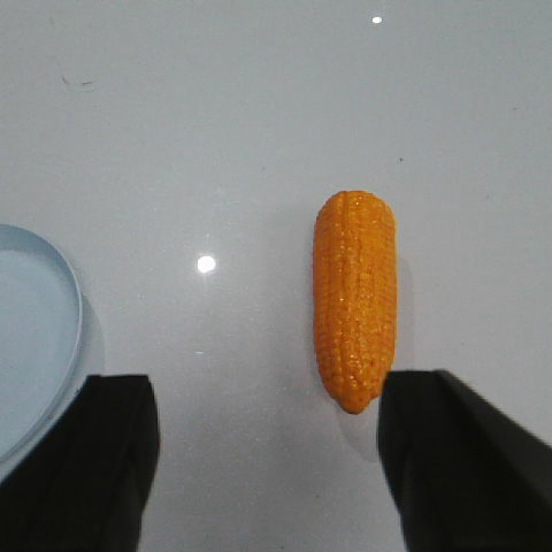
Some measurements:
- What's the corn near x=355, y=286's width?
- Approx. 45mm
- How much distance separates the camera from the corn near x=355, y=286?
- Approx. 313mm
